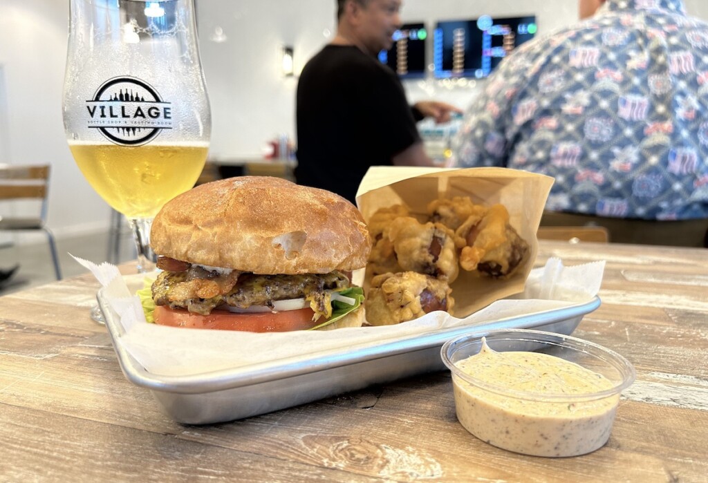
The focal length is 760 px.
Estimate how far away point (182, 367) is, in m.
0.323
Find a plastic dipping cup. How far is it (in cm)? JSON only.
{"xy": [537, 403], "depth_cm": 32.1}
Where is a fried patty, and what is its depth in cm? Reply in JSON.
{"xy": [238, 289], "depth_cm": 38.2}
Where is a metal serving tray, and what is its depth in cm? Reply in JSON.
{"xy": [310, 369], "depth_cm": 32.8}
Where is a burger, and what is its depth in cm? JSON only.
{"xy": [259, 257], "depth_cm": 36.1}
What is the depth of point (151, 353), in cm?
32.0
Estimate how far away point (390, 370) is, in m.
0.363
